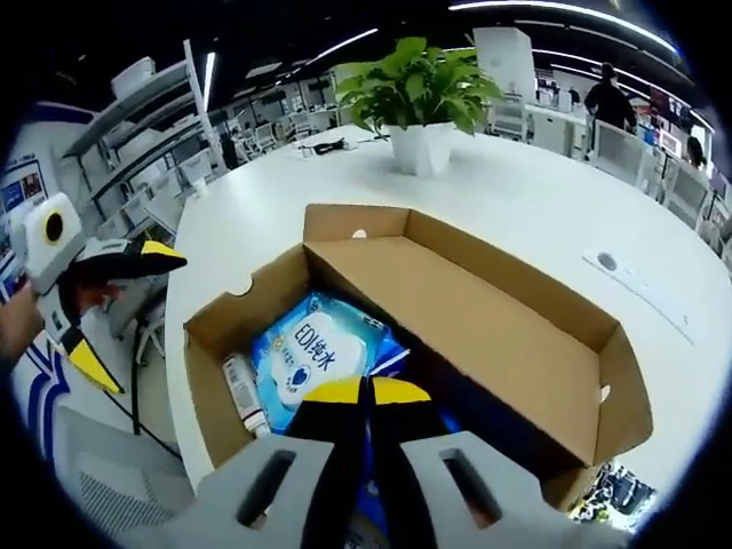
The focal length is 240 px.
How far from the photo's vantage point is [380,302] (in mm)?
161

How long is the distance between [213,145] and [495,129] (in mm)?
3125

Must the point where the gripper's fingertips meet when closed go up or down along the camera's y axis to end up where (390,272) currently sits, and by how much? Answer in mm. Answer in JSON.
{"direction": "up", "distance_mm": 55}

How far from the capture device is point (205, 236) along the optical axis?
1.825 ft

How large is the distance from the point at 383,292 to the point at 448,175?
45.0 centimetres

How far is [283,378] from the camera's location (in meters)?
0.163

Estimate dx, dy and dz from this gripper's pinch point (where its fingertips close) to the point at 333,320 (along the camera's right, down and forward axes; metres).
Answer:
(-0.036, -0.019, 0.048)

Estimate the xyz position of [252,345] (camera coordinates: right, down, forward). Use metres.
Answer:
(-0.124, 0.080, 0.232)

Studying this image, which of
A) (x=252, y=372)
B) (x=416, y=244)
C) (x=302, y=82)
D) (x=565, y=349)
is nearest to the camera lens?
(x=565, y=349)

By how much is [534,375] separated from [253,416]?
219mm

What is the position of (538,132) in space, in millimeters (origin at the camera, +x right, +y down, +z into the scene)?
(1968, -1609, 1900)

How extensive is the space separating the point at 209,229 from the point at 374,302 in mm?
642

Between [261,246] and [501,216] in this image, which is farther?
[261,246]

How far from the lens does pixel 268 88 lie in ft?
14.651

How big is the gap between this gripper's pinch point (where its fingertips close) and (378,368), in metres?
0.005

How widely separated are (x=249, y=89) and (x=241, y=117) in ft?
2.586

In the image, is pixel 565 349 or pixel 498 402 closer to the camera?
pixel 498 402

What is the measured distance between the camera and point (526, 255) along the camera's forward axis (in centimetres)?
28.3

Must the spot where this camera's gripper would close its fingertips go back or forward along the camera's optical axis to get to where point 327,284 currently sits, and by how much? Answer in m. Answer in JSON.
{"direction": "forward", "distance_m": 0.095}

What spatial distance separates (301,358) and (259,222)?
449mm

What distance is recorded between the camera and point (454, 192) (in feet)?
1.464

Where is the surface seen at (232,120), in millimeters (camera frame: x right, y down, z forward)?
(-3388, -3820, 4509)

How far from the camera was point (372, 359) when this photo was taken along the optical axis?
13.5 centimetres

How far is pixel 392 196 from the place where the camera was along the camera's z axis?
0.475 metres

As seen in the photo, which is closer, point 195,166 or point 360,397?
point 360,397

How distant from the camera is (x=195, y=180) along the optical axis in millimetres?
1658

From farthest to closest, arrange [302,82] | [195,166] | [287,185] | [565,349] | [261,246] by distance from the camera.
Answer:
1. [302,82]
2. [195,166]
3. [287,185]
4. [261,246]
5. [565,349]
